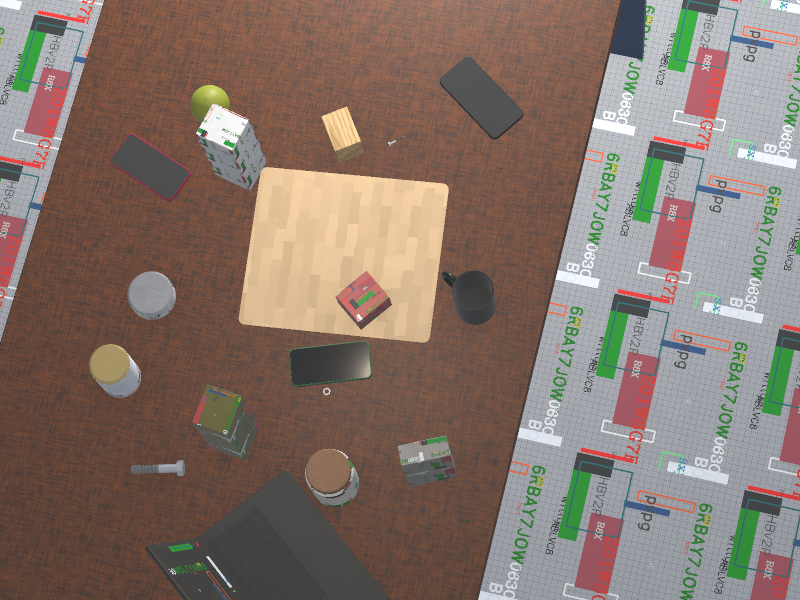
[INFO] lens-to-bolt seen at <161, 468> distance: 13.4 feet
[INFO] the phone seen at <481, 98> camera depth: 13.9 feet
[INFO] pixel <492, 294> depth: 13.3 feet
[INFO] range to pixel <215, 95>: 13.8 feet
[INFO] Euclidean distance the bolt seen at <161, 468> to the phone seen at <481, 98>: 3.0 feet
